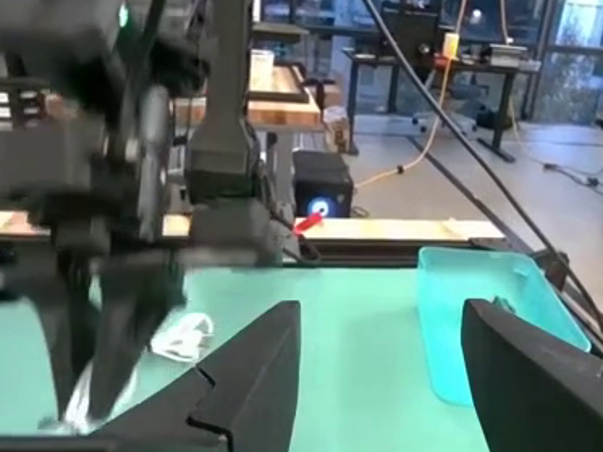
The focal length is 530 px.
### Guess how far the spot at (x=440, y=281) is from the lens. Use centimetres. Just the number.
57

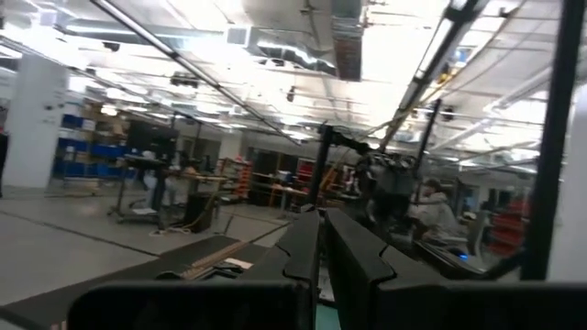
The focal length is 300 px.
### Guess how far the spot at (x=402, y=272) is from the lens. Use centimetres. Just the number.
6

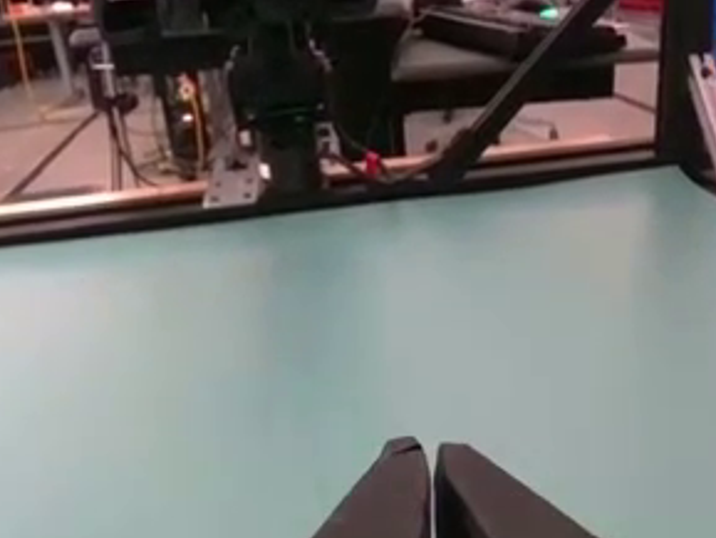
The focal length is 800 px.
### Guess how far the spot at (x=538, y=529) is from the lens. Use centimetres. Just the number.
8

